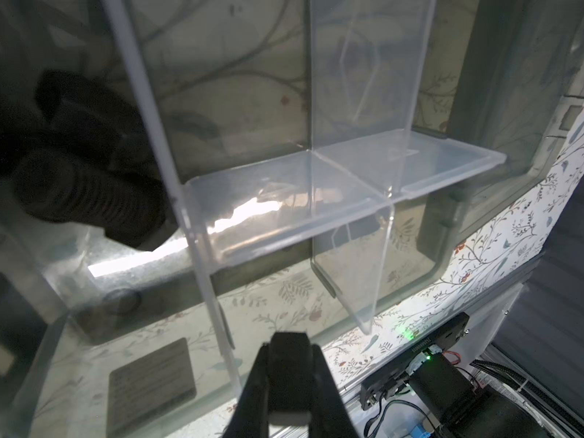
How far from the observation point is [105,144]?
65 millimetres

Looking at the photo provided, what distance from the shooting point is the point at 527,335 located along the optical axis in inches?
20.42

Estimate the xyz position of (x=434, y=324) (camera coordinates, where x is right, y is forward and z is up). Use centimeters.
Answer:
(20.0, 34.6, -13.8)

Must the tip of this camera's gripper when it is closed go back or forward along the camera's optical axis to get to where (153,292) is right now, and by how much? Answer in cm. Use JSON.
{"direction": "forward", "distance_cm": 2.6}

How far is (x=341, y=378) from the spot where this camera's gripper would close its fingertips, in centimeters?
22.9

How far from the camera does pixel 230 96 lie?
0.322ft

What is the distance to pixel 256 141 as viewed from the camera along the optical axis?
0.11 m

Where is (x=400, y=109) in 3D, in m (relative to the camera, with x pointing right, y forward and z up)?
(0.031, 0.070, 0.029)

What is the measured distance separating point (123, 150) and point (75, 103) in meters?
0.01

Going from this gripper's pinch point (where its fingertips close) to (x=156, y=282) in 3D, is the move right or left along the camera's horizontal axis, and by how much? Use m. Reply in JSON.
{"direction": "left", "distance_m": 0.064}

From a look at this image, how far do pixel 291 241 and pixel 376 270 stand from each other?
0.156 ft

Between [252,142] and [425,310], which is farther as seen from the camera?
[425,310]

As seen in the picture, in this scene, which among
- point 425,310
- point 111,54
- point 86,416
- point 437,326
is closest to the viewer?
point 111,54

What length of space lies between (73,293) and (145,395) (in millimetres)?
51

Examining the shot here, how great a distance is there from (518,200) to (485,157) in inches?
10.01

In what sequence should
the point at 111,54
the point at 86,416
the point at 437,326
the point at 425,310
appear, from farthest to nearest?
the point at 437,326, the point at 425,310, the point at 86,416, the point at 111,54

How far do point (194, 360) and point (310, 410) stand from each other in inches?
2.63

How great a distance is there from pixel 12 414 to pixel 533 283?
0.69 m

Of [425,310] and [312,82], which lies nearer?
[312,82]

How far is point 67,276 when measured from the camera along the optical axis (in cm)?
9.9

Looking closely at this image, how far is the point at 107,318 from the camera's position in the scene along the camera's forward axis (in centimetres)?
11.5

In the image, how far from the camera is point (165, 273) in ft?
0.39

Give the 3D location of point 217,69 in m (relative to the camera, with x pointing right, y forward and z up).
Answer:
(-0.028, 0.092, 0.052)

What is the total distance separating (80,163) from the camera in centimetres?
6.0

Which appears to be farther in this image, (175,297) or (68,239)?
(175,297)

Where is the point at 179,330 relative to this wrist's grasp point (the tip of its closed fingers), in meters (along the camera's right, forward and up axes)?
(-0.057, 0.034, -0.004)

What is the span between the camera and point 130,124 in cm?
6.9
